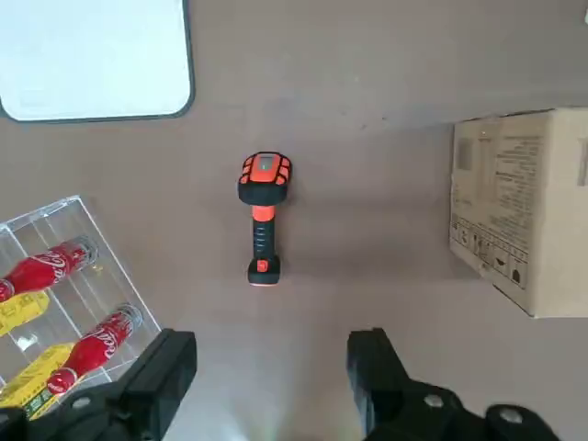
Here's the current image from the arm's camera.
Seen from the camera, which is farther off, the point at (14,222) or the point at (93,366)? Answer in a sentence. Depth comparison of the point at (14,222) and the point at (93,366): the farther is the point at (14,222).
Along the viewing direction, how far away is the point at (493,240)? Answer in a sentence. Looking through the camera, the point at (493,240) is about 0.419 metres away.
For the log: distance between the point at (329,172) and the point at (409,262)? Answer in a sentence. The estimated distance from the point at (409,262) to the point at (329,172) is 0.199 metres.
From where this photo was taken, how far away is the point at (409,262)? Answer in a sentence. Seen from the camera, the point at (409,262) lies at a depth of 0.585 metres.
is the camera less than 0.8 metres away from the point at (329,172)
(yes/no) yes
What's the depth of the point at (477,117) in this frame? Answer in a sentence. The point at (477,117) appears at a camera distance of 0.526 metres.
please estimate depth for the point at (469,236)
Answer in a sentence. The camera sees the point at (469,236) at a depth of 0.490 metres.
